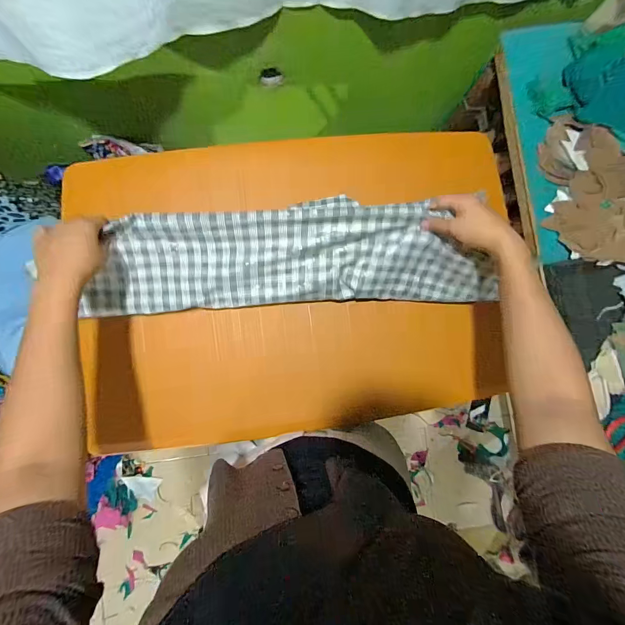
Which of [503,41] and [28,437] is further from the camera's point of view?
[503,41]

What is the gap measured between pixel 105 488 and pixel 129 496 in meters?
0.089

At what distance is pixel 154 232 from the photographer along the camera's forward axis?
0.471 meters

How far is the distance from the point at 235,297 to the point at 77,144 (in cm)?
89.9

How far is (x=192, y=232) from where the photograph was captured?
1.547ft

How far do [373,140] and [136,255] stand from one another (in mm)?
445

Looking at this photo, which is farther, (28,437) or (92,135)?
(92,135)

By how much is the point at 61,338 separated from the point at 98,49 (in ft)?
1.901

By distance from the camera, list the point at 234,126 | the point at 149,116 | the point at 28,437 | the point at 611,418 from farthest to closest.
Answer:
the point at 149,116
the point at 234,126
the point at 611,418
the point at 28,437

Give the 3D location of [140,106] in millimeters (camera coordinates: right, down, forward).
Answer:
(-532, -637, 1058)

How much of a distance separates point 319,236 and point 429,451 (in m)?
1.066

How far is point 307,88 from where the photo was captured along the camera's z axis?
92.8 cm

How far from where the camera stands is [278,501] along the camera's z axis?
1.011 feet

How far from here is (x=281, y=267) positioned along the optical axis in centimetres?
51.7

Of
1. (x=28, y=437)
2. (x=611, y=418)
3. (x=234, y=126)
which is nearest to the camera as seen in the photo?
(x=28, y=437)

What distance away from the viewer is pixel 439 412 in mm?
1280

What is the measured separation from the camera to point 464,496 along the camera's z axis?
47.09 inches

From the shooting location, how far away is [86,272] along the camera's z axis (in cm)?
38.9

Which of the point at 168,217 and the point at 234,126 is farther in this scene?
the point at 234,126

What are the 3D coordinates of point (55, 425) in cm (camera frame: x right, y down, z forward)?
(-24.1, 10.6, 32.1)

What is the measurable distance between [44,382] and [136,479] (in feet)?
3.421

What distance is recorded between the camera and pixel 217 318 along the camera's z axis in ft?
1.822

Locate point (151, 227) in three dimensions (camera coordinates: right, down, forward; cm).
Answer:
(-21.8, -11.5, 46.4)
